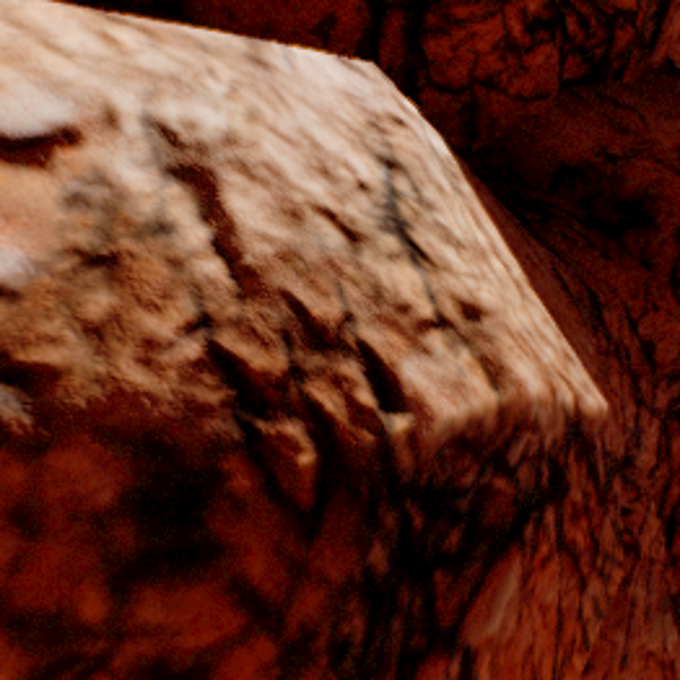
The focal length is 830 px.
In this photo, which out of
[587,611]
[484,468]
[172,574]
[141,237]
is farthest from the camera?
[587,611]

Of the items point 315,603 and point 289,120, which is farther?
point 289,120

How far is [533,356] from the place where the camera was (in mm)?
6353

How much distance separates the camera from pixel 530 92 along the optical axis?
1390 centimetres

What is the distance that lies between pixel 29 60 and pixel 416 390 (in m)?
3.11

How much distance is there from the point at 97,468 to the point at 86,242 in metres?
1.32

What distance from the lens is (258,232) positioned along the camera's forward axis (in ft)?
15.9

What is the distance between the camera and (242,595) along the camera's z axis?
3.82 meters

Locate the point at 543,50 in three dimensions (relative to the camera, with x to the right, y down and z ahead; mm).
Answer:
(3476, -4945, 13578)

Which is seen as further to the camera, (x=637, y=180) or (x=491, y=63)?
(x=637, y=180)

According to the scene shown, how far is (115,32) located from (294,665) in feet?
13.8

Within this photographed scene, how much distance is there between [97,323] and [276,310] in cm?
99

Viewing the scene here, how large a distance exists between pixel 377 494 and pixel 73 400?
1661 mm

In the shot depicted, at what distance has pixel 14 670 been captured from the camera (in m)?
3.63

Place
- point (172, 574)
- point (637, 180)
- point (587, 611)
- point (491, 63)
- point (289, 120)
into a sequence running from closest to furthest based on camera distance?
point (172, 574), point (289, 120), point (587, 611), point (491, 63), point (637, 180)

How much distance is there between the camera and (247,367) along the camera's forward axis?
13.6 ft

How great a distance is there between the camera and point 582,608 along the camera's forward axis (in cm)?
731

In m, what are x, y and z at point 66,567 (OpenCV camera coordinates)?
(-1.12, 0.92, 3.59)

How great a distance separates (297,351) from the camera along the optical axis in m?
4.44

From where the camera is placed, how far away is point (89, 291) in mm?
4064

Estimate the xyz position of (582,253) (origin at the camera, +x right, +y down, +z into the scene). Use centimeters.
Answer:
(378, -139, 1261)

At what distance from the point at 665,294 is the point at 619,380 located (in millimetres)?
2729

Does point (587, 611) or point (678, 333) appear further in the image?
point (678, 333)
